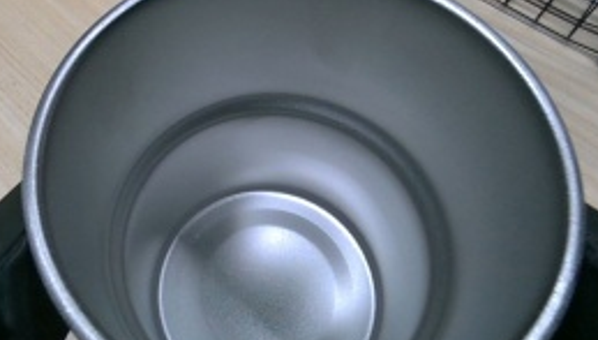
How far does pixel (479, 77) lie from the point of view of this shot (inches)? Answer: About 3.0in
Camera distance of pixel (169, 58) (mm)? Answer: About 81mm
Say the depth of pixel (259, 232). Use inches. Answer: About 4.9in
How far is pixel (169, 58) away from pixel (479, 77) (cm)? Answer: About 4.8cm
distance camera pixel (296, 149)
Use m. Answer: About 0.113m
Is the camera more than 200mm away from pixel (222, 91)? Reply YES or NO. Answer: NO
